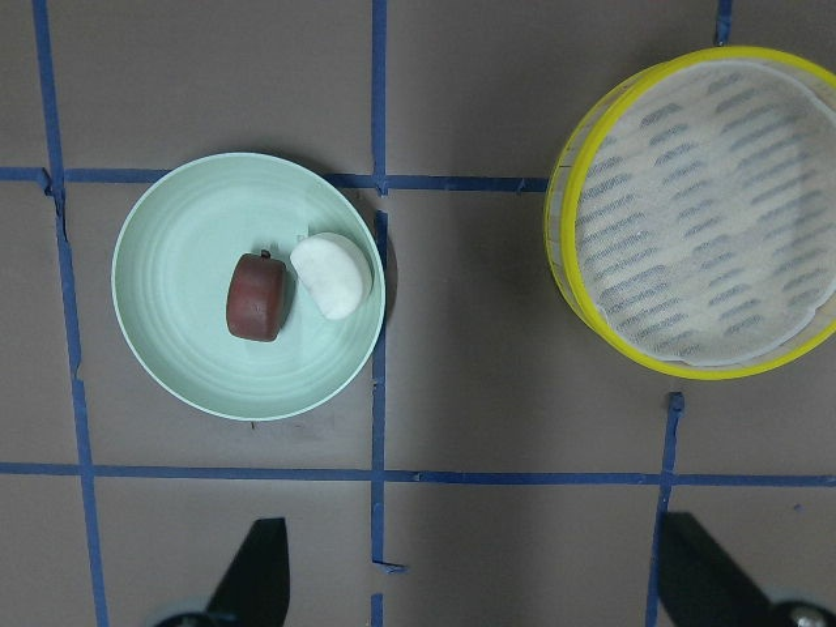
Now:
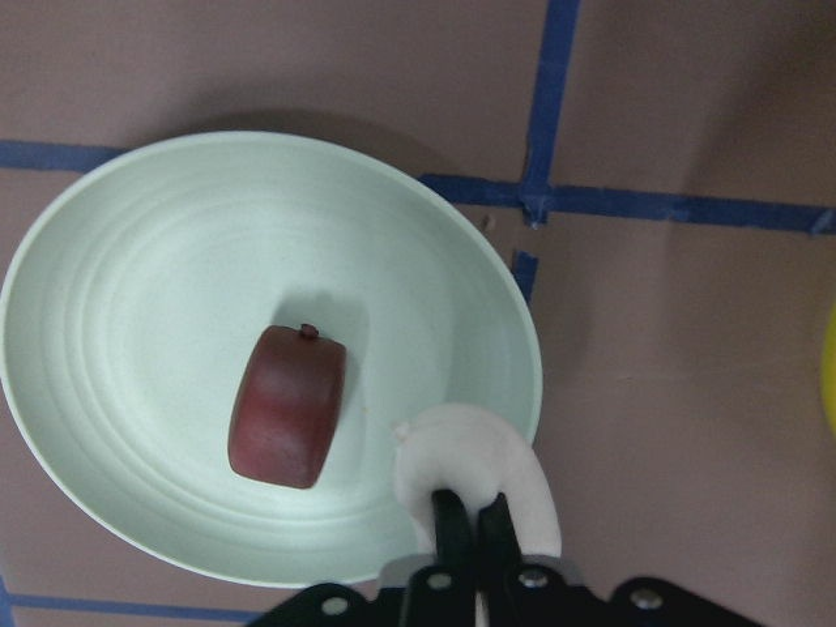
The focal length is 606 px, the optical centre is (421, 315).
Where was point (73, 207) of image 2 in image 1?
[153, 194]
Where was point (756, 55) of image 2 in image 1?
[467, 107]
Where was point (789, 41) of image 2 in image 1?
[480, 100]
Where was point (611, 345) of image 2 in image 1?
[433, 262]
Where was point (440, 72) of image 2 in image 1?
[325, 126]
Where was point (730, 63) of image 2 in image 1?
[456, 112]
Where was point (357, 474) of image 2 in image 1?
[301, 353]
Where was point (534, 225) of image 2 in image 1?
[383, 196]
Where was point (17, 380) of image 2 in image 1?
[116, 292]
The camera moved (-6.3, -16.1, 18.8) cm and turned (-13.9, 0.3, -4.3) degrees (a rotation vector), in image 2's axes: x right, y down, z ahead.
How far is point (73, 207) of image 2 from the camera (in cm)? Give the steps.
Match in image 1: (153, 194)
Lens distortion: small
Corrected for the turn = (153, 194) rotated by (13.9, -0.3, 4.3) degrees = (142, 7)
Parallax in y = 7 - 207 = -200 px
Pixels from centre = 7 - 315 = -308 px
Depth = (focal length * move down - pixels from centre * move ahead) / parallax = (606 * (-16.1) - (-308) * 18.8) / (-200) = (-9756.6 - (-5790.4)) / (-200) = -3966.2 / (-200) = 19.8 cm
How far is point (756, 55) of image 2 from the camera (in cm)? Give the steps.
Match in image 1: (467, 107)
Lens distortion: small
Corrected for the turn = (467, 107) rotated by (13.9, -0.3, 4.3) degrees = (493, -71)
Parallax in x = 493 - 756 = -263 px
Pixels from centre = 493 - 421 = 72 px
Depth = (focal length * move right - pixels from centre * move ahead) / parallax = (606 * (-6.3) - 72 * 18.8) / (-263) = (-3817.8 - 1353.6) / (-263) = -5171.4 / (-263) = 19.7 cm
